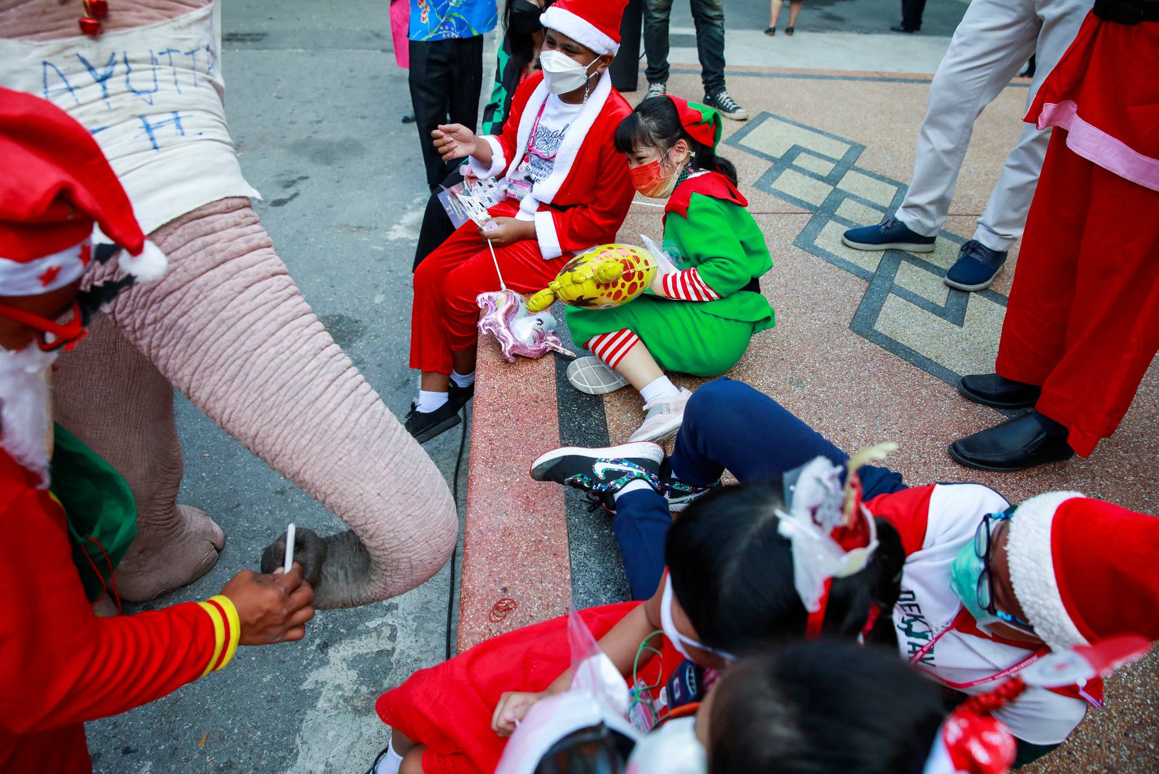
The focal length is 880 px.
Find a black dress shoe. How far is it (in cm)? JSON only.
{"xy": [1014, 445], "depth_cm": 168.3}
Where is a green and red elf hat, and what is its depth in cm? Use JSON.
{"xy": [701, 181], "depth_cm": 180.2}
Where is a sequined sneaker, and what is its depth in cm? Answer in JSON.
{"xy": [602, 468], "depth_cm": 158.0}
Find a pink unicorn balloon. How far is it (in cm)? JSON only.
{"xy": [517, 326], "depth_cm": 195.7}
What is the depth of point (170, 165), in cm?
98.0
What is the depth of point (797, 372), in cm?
197.9
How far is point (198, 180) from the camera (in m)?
0.995
